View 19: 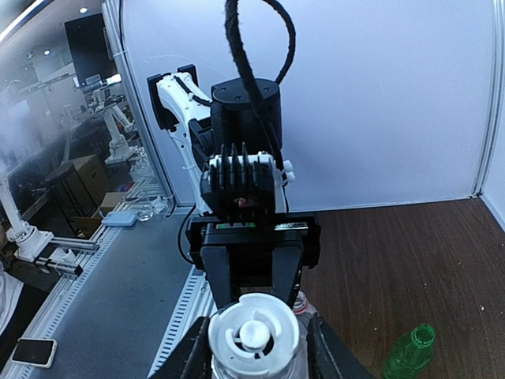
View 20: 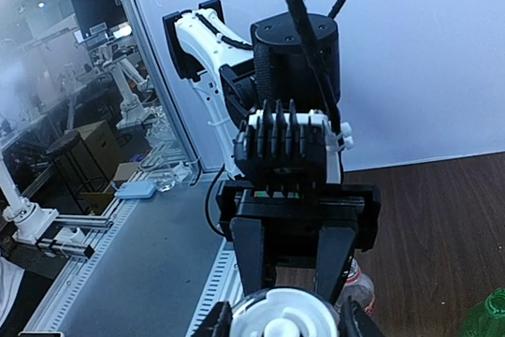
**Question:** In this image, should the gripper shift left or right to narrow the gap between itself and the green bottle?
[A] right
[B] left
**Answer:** [A]

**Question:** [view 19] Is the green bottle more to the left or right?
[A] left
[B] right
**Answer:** [B]

